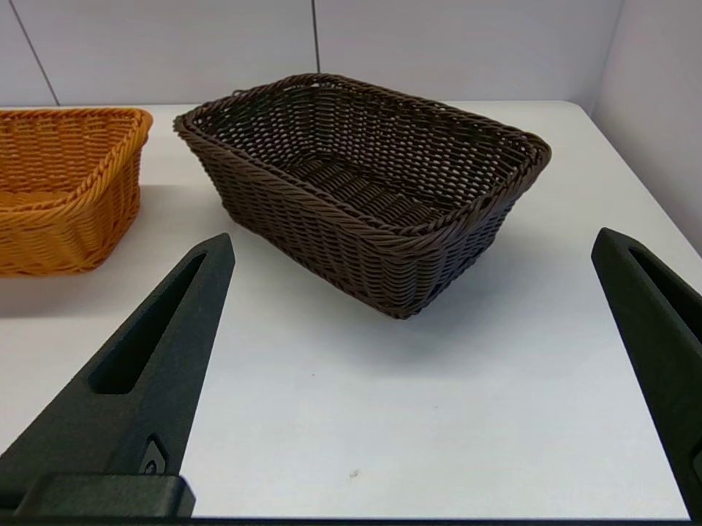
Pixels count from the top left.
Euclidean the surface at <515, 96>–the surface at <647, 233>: 34 centimeters
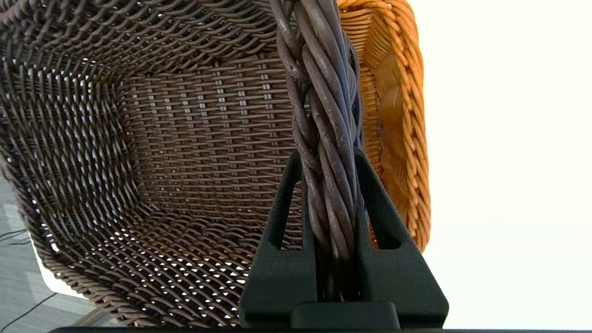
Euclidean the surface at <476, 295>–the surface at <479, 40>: 25 centimeters
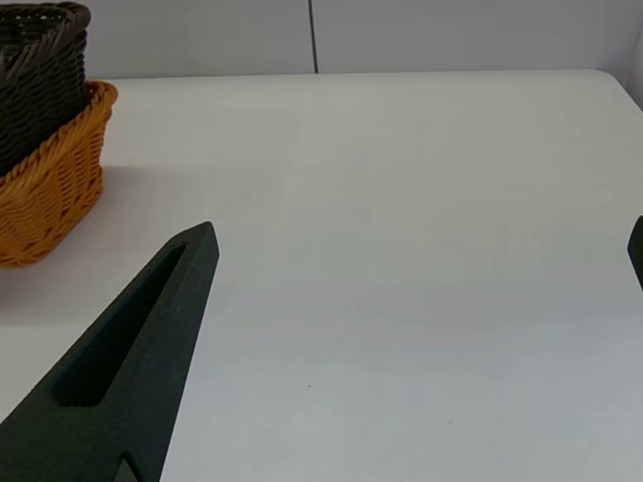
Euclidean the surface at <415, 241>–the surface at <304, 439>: 20 centimeters
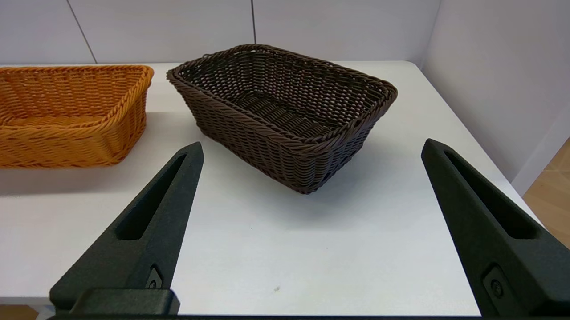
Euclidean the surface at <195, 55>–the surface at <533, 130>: 69 centimeters
